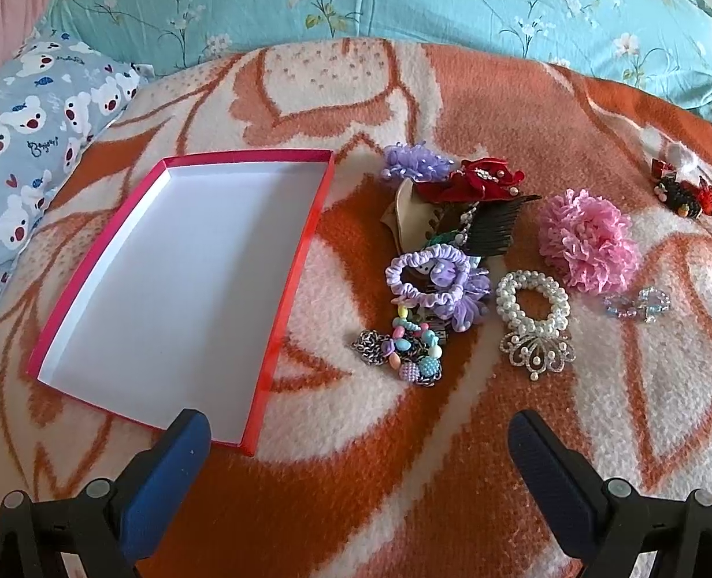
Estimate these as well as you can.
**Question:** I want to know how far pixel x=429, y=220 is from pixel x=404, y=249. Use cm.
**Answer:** 3.9 centimeters.

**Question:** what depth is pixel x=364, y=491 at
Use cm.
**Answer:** 18.2 centimeters.

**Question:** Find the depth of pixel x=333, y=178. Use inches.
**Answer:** 14.1 inches.

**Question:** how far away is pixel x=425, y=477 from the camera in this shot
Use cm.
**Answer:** 18.7 centimeters.

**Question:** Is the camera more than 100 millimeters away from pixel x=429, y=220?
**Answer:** Yes.

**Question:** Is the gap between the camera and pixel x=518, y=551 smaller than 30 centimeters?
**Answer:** Yes.

